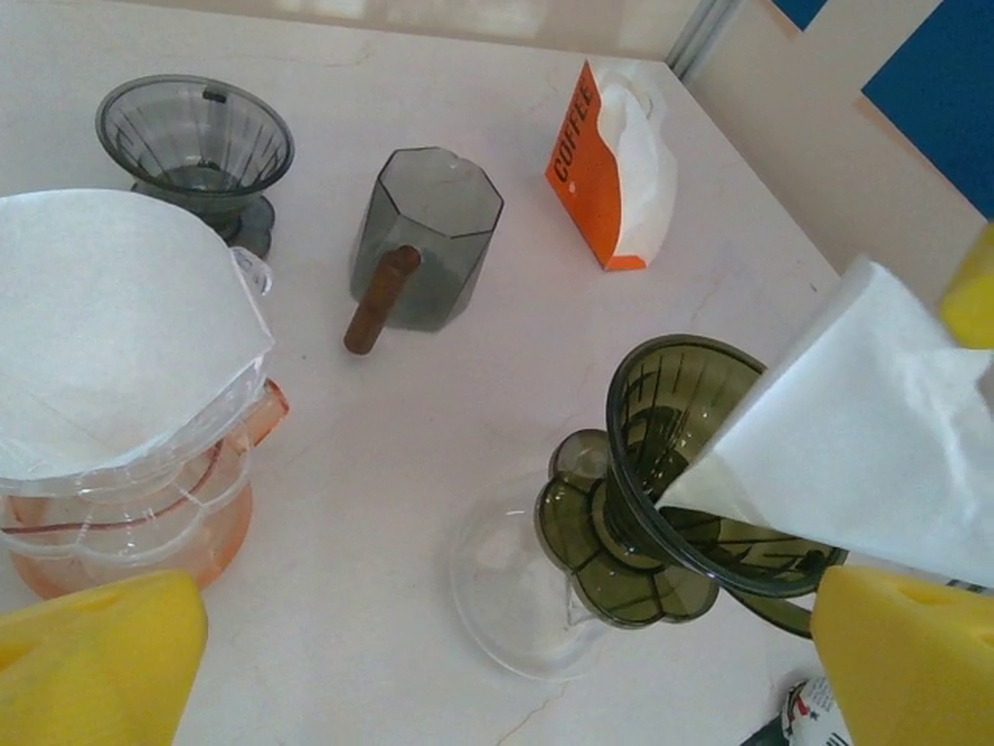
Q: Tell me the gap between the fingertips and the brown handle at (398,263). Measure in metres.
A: Distance from the fingertips to the brown handle at (398,263): 0.273 m.
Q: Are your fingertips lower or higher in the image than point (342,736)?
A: The fingertips are higher in the image.
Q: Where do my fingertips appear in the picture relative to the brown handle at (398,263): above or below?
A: The fingertips appear below the brown handle at (398,263) in the picture.
